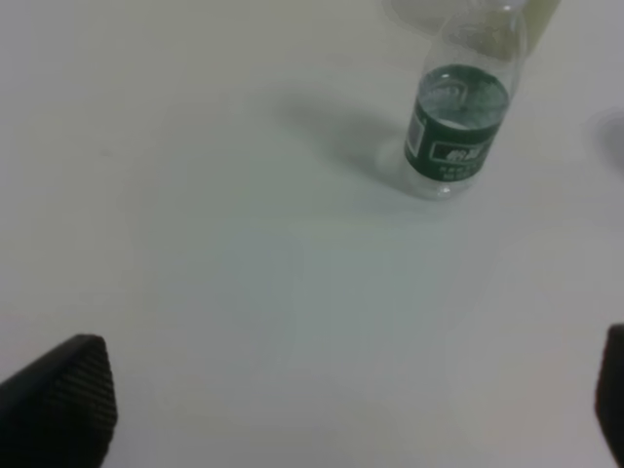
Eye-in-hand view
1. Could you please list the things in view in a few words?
Green-labelled bottle, yellowish object, pale surface, dark gripper fingers
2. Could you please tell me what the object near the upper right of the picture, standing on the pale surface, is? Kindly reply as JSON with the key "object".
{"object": "clear plastic bottle with a green label"}
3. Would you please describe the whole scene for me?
A clear plastic bottle with a green label stands on a pale, mostly empty surface, with part of a yellowish object behind it. Dark gripper parts show at the lower left and right edges, and there are soft shadows on the surface.
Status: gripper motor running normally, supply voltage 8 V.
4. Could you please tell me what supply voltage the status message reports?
The reported supply voltage is 8 V.
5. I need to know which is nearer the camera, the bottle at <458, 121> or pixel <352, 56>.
the bottle at <458, 121>
